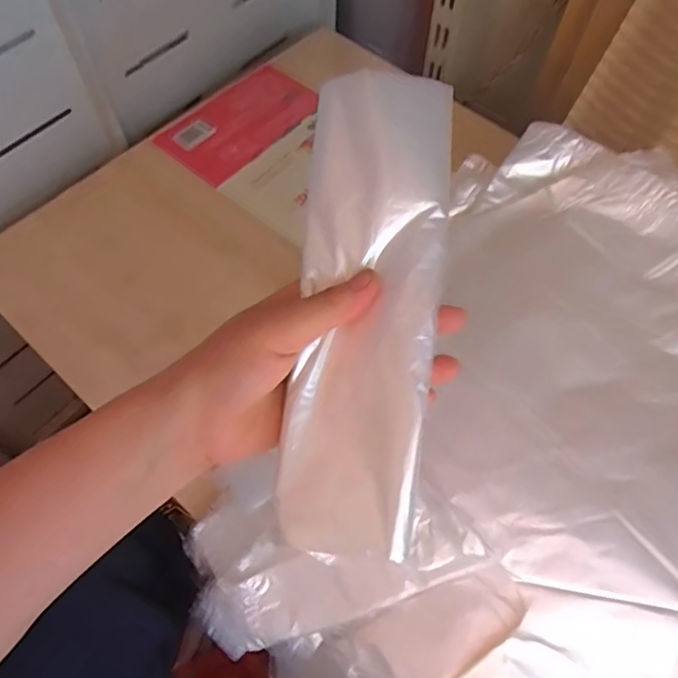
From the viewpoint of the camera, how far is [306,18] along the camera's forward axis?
2.396 feet

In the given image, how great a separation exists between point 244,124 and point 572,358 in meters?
0.43

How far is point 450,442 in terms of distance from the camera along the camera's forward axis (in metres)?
0.35

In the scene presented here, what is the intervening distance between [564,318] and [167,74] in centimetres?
50.1

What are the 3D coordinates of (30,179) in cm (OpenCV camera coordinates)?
(-30.7, -15.9, 55.7)

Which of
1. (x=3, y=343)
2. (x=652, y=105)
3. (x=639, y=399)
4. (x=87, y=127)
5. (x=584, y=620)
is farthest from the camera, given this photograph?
(x=3, y=343)

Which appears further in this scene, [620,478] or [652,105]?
[652,105]

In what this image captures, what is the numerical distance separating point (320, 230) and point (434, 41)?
539mm

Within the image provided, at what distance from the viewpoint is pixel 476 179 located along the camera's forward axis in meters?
0.46

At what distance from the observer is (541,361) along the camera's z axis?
364mm

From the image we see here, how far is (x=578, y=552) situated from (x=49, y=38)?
57.6 cm

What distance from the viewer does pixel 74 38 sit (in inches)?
19.89

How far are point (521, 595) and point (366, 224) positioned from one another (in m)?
0.23

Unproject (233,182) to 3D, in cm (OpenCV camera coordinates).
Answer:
(-11.0, -16.3, 58.3)

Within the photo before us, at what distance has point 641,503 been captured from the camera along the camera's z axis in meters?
0.33

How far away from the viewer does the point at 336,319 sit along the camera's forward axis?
0.879ft

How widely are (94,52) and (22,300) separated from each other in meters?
0.25

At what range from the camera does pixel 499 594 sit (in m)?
0.33

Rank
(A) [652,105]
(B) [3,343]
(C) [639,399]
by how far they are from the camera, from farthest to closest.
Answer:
(B) [3,343] > (A) [652,105] > (C) [639,399]

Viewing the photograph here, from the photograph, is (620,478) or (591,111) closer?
(620,478)

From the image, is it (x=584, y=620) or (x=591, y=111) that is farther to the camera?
(x=591, y=111)

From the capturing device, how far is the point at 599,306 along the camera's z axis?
1.256 feet

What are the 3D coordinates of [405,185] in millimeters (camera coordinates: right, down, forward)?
(33, -75, 274)
